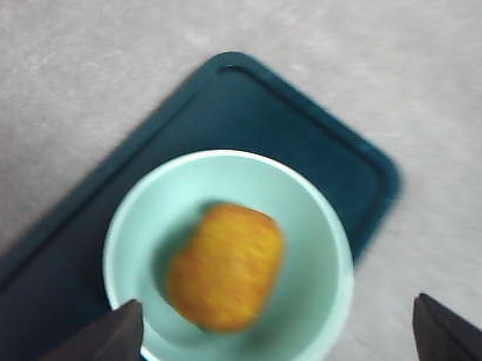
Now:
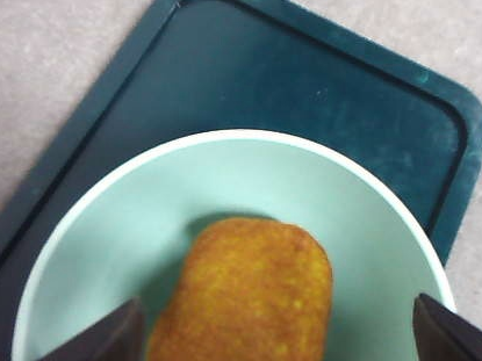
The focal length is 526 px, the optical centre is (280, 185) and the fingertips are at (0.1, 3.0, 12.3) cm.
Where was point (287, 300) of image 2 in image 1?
[256, 253]
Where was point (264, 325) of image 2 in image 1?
[241, 263]
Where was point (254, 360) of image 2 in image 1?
[233, 281]
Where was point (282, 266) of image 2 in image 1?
[256, 234]
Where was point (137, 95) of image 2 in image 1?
[182, 122]
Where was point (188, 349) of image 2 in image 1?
[196, 269]
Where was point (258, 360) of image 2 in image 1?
[235, 281]
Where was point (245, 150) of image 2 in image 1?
[245, 164]
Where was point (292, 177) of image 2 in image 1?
[270, 186]
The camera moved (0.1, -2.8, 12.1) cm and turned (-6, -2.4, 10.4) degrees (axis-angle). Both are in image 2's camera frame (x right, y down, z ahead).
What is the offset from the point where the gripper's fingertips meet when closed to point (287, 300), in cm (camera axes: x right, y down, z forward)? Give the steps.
Match in image 1: (256, 253)
Lens distortion: small
Without the rotation = (256, 253) rotated by (6, 2.4, -10.4) degrees = (286, 199)
Shift in y = 199 - 300 = -101 px
Pixels from centre = 199 - 185 = 14 px
Depth = (focal length * move down - pixels from centre * move ahead) / shift = (526 * (-2.8) - 14 * 12.1) / (-101) = (-1472.8 - 169.4) / (-101) = -1642.2 / (-101) = 16.3 cm
Right of the camera = (x - centre x) * depth / focal length = (287 - 280) * 16.3 / 526 = 0.2 cm
Down from the camera = (y - centre y) * depth / focal length = (300 - 185) * 16.3 / 526 = 3.6 cm
Offset = (right, down, depth) - fingertips = (0.2, 3.6, 16.3) - (0.1, 3.0, 12.3) = (0.1, 0.6, 4.0) cm
Between the fingers? no
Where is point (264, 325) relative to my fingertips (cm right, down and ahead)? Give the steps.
Match in image 1: (241, 263)
Lens distortion: small
Without the rotation = (241, 263) rotated by (6, 2.4, -10.4) degrees = (273, 211)
Shift in y = 211 - 325 = -114 px
Pixels from centre = 211 - 185 = 26 px
Depth = (focal length * move down - pixels from centre * move ahead) / shift = (526 * (-2.8) - 26 * 12.1) / (-114) = (-1472.8 - 314.6) / (-114) = -1787.4 / (-114) = 15.7 cm
Right of the camera = (x - centre x) * depth / focal length = (264 - 280) * 15.7 / 526 = -0.5 cm
Down from the camera = (y - centre y) * depth / focal length = (325 - 185) * 15.7 / 526 = 4.2 cm
Offset = (right, down, depth) - fingertips = (-0.5, 4.2, 15.7) - (0.1, 3.0, 12.3) = (-0.6, 1.2, 3.4) cm
Between the fingers? no
